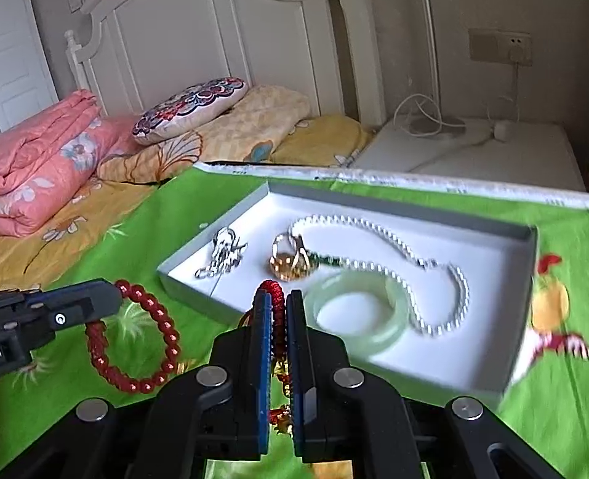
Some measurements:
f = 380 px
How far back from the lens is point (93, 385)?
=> About 261 millimetres.
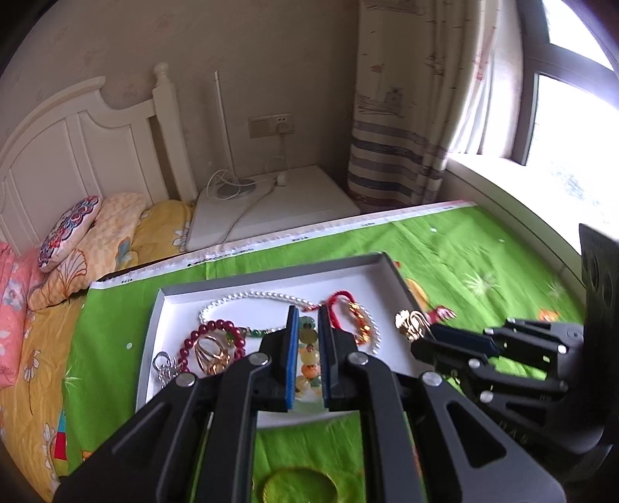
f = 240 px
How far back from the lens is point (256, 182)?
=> About 875 millimetres.
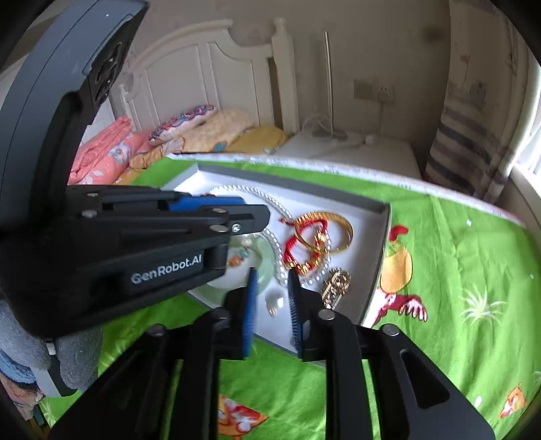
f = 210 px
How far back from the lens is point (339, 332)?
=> About 66 millimetres.
